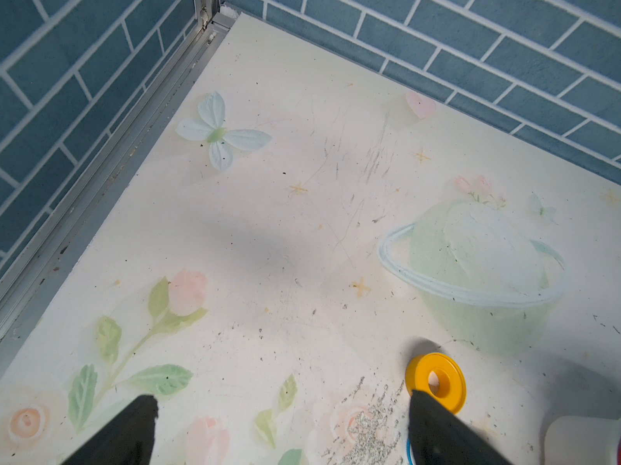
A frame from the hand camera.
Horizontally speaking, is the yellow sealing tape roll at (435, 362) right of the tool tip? Yes
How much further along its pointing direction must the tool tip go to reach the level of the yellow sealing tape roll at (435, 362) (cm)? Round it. 13
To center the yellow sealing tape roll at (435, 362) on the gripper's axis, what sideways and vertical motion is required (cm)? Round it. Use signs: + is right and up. [16, -14]
